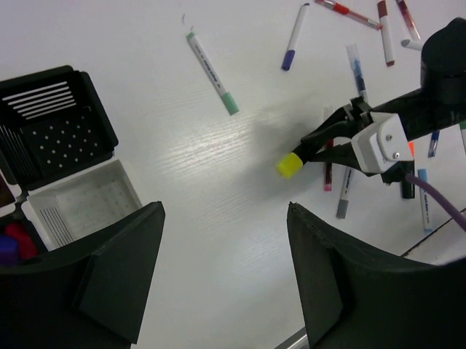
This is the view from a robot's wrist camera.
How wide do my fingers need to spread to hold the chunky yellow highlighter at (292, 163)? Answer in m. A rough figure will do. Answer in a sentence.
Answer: A gripper closing on the chunky yellow highlighter at (292, 163) needs an opening of about 0.04 metres.
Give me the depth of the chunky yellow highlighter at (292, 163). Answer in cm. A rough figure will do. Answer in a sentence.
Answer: From the lens, the chunky yellow highlighter at (292, 163) is about 42 centimetres away.
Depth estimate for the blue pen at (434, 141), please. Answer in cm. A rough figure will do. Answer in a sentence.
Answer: The distance between the lens and the blue pen at (434, 141) is 57 centimetres.
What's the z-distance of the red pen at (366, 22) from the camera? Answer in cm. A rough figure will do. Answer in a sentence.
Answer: Relative to the camera, the red pen at (366, 22) sits at a depth of 51 centimetres.
